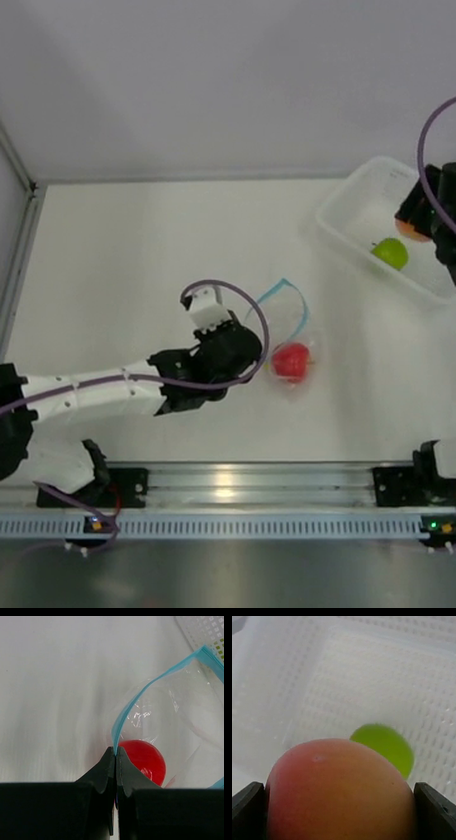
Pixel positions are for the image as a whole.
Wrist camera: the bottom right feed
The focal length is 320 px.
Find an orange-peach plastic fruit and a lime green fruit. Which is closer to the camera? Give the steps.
Orange-peach plastic fruit: pixel (332, 816), depth ≈ 11.1 cm
Lime green fruit: pixel (386, 746), depth ≈ 31.7 cm
Compare the depths: 11.1 < 31.7
Closer: orange-peach plastic fruit
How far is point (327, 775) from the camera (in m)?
0.117
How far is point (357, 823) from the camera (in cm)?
11.2
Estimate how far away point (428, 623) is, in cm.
36.3
